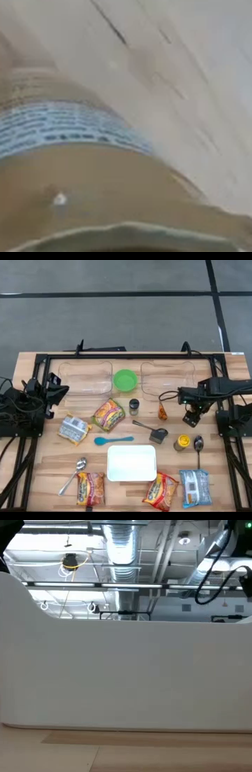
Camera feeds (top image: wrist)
lens-to-spot at pixel [11, 188] distance: 7.8cm
lens-to-spot at pixel [99, 42] distance: 19.5cm
lens-to-spot at pixel [160, 102] distance: 20.5cm
lens-to-spot at pixel [48, 146] distance: 9.1cm
lens-to-spot at pixel [126, 223] distance: 6.5cm
